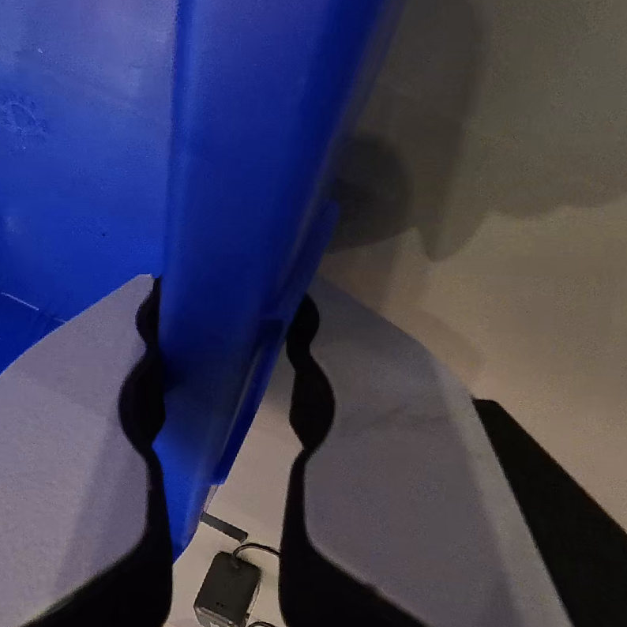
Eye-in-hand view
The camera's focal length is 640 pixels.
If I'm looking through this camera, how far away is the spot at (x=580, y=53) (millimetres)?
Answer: 95 millimetres
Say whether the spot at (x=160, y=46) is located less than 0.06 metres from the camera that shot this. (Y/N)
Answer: N
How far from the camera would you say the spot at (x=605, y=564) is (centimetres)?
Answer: 7.4 centimetres
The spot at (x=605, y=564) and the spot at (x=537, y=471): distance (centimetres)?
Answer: 1.4 centimetres
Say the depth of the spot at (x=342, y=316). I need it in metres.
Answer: 0.113 metres
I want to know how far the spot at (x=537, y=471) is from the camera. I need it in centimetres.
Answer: 8.5 centimetres
